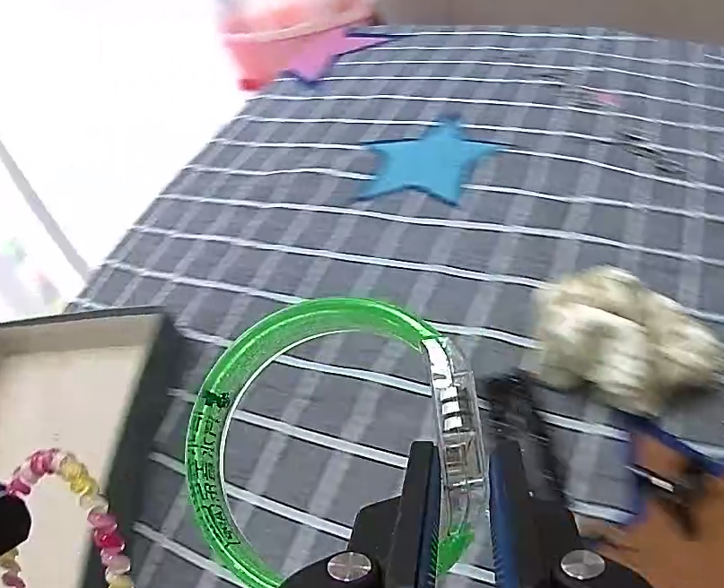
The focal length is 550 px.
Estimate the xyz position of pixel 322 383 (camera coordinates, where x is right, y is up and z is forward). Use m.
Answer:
(-0.023, -0.050, 0.309)

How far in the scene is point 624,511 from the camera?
215 millimetres

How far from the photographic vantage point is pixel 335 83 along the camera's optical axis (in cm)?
57.3

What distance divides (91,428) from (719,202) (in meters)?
0.456

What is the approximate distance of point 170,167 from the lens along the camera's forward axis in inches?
41.88

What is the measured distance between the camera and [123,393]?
340mm

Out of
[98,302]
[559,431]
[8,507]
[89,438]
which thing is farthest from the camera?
[98,302]

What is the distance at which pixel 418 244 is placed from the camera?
36.6 cm

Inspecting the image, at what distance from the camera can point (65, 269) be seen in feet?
2.710

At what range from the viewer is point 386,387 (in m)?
0.296

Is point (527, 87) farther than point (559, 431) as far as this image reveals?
Yes

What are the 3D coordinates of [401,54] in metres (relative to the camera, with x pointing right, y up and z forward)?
(0.037, 0.275, 0.591)

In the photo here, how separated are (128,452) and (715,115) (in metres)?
0.515

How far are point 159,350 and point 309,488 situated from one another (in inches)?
5.29

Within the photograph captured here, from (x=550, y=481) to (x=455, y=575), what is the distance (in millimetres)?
62

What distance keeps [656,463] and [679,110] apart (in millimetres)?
334

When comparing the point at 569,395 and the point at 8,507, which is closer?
the point at 8,507

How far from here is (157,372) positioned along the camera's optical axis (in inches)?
12.86

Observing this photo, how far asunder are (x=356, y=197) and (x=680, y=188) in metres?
0.241

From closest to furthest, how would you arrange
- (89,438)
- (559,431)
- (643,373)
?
(643,373) < (559,431) < (89,438)

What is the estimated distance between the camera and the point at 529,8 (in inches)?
54.03

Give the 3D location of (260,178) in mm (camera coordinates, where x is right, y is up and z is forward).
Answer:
(-91, 100, 473)

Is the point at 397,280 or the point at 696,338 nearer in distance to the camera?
the point at 696,338
